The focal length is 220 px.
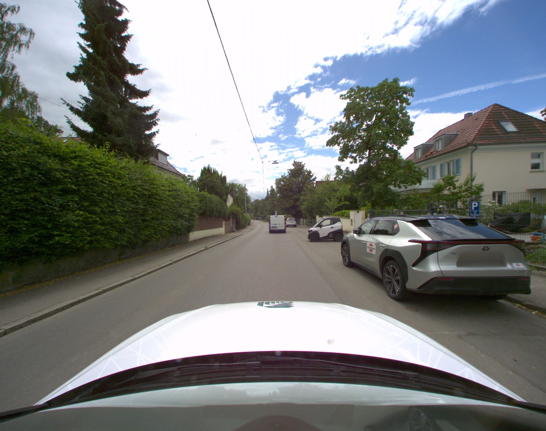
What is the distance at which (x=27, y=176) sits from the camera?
4582 mm

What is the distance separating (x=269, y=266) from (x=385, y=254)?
371 cm

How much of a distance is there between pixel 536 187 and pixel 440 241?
2300 centimetres

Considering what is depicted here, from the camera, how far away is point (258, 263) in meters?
7.53

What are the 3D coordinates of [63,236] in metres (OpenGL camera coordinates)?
(-5.37, -0.54, -5.57)

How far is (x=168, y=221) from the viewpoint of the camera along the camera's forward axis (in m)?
10.3

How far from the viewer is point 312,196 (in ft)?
112

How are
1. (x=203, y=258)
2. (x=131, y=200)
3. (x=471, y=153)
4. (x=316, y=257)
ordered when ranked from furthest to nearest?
(x=471, y=153) → (x=203, y=258) → (x=316, y=257) → (x=131, y=200)

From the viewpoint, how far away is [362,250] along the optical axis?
18.6 feet

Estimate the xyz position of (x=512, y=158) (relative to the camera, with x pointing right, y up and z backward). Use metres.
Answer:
(18.69, 4.42, -17.22)

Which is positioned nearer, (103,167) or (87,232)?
(87,232)

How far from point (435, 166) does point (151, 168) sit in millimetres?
23952

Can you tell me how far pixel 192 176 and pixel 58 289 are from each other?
64.9ft

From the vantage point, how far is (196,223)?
1397 cm

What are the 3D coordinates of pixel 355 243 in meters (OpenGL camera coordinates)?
(2.25, -0.77, -5.98)

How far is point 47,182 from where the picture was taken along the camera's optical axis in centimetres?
515

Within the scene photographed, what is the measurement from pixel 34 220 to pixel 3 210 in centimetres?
61

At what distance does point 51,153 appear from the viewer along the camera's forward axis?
5.34 m

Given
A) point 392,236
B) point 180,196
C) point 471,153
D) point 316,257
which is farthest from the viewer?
point 471,153

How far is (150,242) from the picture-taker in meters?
9.65

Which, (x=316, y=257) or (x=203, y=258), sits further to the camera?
(x=203, y=258)

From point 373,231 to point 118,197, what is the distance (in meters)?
7.69

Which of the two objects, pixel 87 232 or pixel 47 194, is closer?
pixel 47 194
